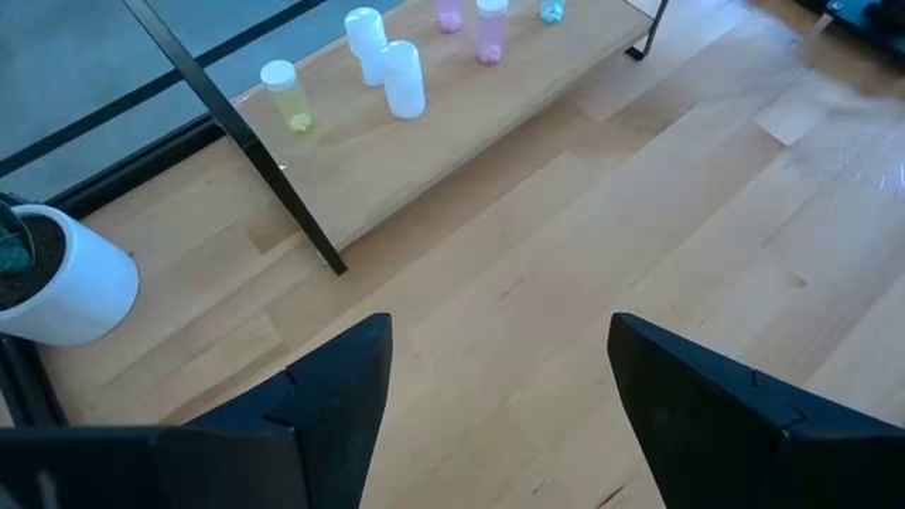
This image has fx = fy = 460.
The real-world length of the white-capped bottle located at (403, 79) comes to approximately 6.3 centimeters.
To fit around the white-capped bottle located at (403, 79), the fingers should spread 3.1 centimeters.
